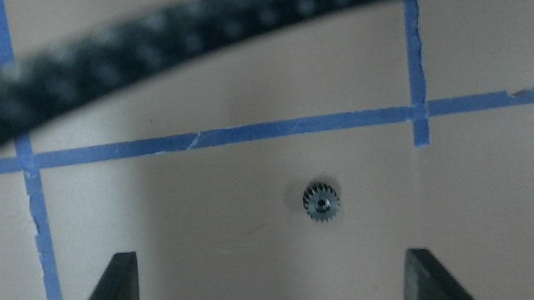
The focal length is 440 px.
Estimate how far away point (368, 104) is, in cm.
26.9
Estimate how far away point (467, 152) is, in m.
0.273
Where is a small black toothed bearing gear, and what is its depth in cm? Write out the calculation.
Position in the image: (321, 199)
Endpoints: (307, 188), (334, 215)
Size in pixels = √((334 − 307)² + (215 − 188)²) = 38 px
Real size ≈ 2.5 cm
Depth = focal length × real size ÷ size in pixels = 440 × 2.5 ÷ 38 = 28.9 cm
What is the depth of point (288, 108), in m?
0.268
